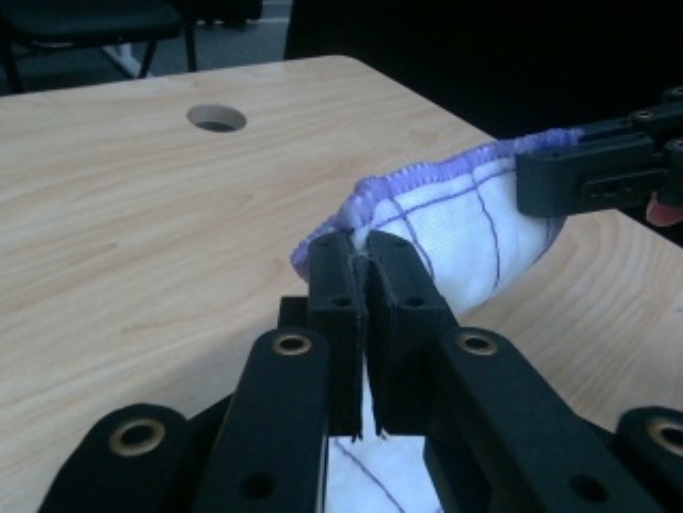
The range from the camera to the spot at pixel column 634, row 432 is 6 cm.
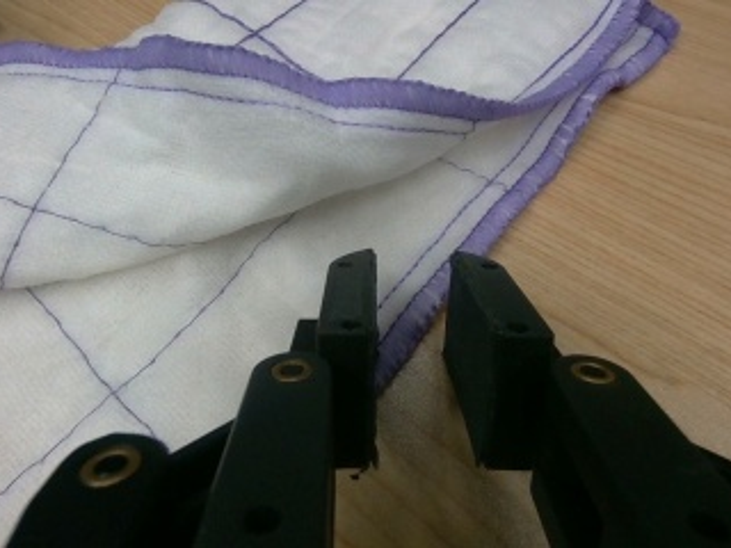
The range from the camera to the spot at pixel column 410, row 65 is 14 cm.
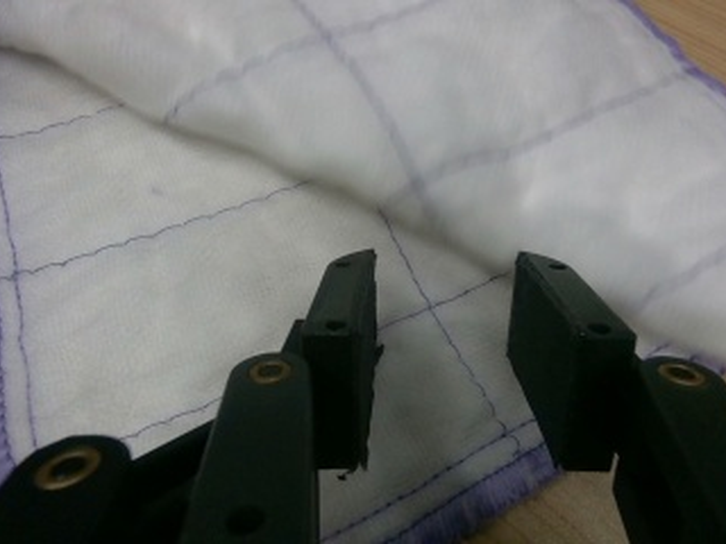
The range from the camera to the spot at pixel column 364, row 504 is 10 cm.
